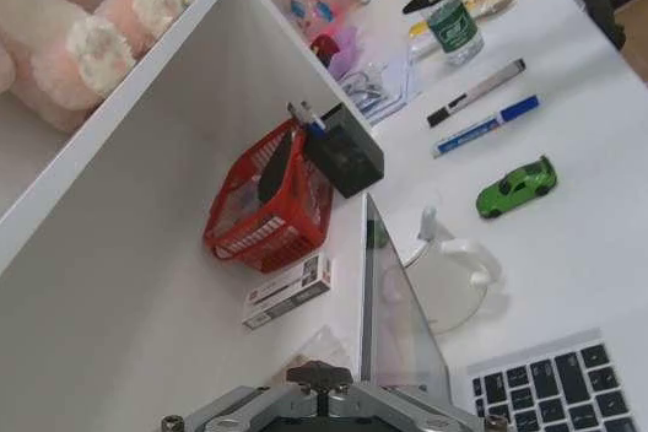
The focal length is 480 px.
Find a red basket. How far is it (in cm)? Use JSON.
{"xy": [279, 232], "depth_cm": 68.3}
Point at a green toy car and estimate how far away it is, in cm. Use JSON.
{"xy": [532, 181], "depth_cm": 47.7}
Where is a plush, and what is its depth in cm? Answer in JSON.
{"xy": [43, 39], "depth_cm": 50.4}
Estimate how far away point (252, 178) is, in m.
0.881
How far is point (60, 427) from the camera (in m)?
0.484
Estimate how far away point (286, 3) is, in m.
1.469
